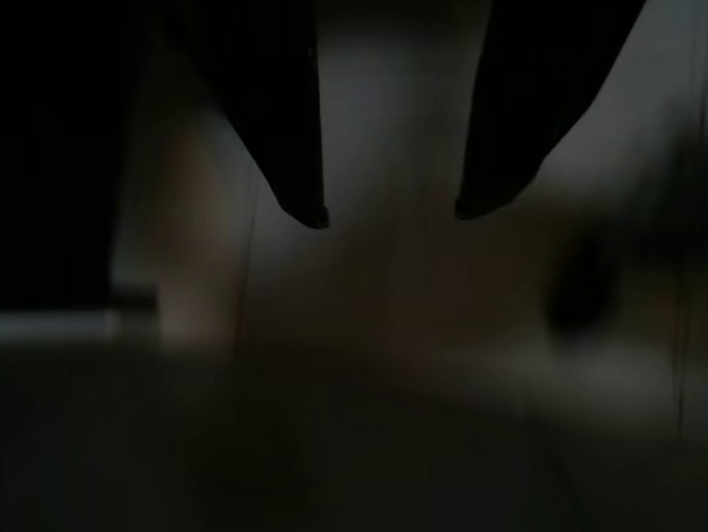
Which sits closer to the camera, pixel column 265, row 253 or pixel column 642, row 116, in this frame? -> pixel column 642, row 116
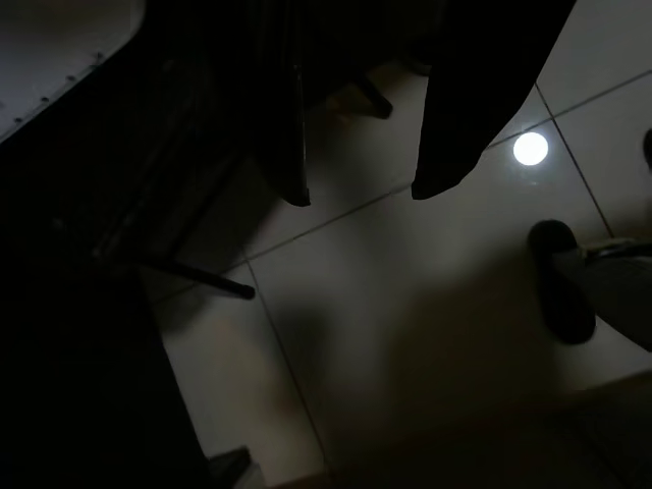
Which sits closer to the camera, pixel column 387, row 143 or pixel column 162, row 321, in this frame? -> pixel column 387, row 143
